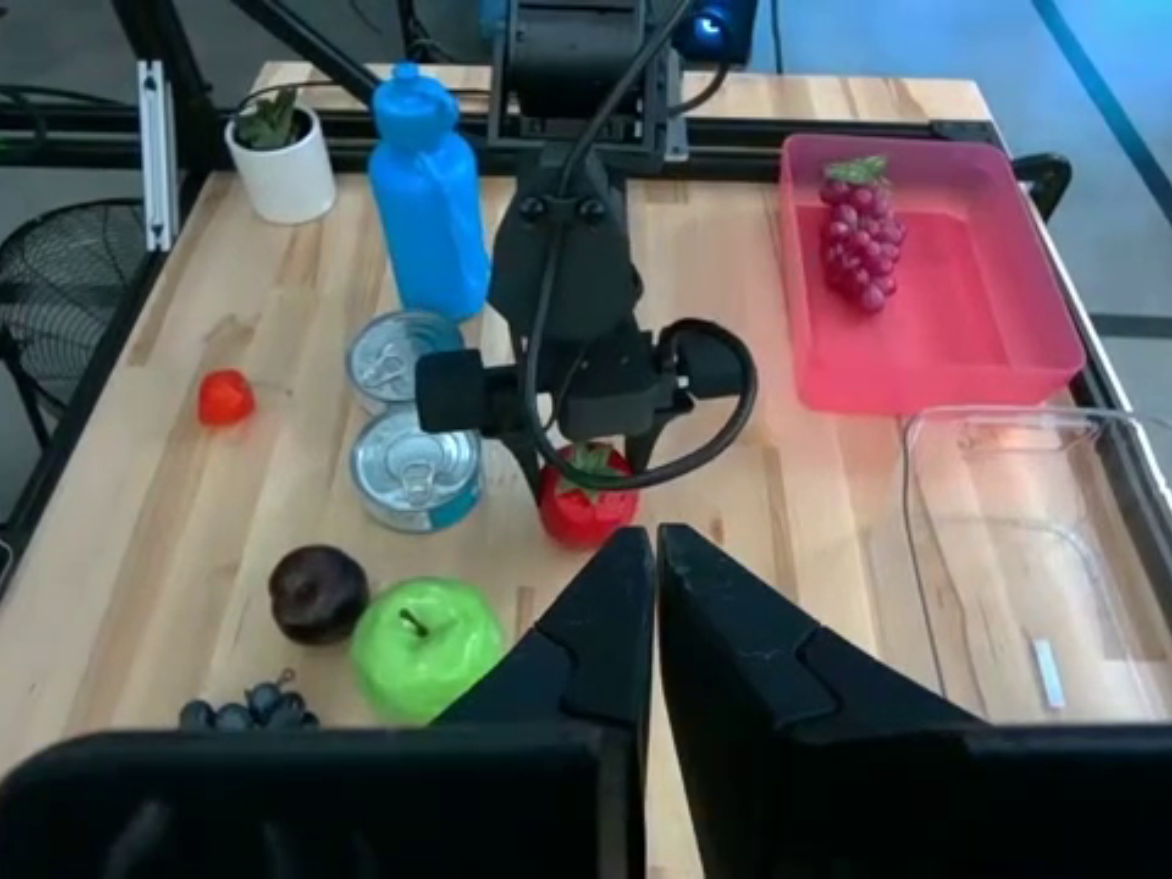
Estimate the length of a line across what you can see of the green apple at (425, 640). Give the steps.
Physical size ≈ 7.4 cm
Edges: (365, 689), (481, 596)
Apparent size = √((481 - 365)² + (689 - 596)²) = 149 px
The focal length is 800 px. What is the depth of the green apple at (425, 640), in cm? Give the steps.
Distance = focal length × physical size / apparent size = 800 × 7.4 / 149 = 39.7 cm
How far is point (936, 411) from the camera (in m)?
0.566
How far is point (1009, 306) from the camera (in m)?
0.627
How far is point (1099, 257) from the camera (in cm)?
193.7
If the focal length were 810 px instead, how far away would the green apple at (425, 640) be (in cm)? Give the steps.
Distance = focal length × physical size / apparent size = 810 × 7.4 / 149 = 40.2 cm
